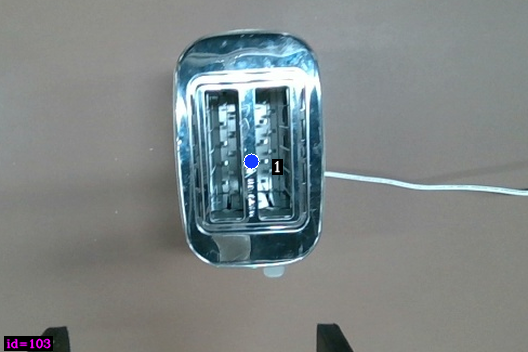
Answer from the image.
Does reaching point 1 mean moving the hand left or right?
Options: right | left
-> right
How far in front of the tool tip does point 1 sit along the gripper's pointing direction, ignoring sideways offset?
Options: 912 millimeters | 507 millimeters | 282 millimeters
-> 282 millimeters
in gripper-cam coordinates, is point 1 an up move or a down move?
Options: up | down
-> up
